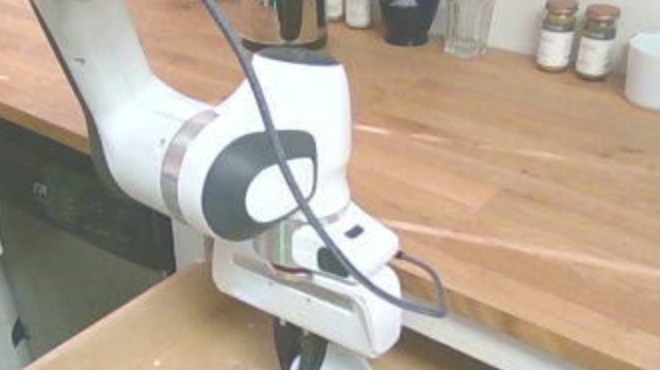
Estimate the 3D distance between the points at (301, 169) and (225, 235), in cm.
7.6
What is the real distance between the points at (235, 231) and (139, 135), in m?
0.111
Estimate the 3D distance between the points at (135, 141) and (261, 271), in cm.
19.4
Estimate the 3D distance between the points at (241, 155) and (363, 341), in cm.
22.1
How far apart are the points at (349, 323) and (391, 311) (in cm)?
4.1
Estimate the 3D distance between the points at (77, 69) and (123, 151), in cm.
7.4
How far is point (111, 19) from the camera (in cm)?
56.8
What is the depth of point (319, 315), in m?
0.706
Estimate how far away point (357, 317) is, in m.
0.676
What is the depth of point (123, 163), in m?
0.618
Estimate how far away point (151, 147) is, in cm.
59.6
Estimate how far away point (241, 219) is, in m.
0.569
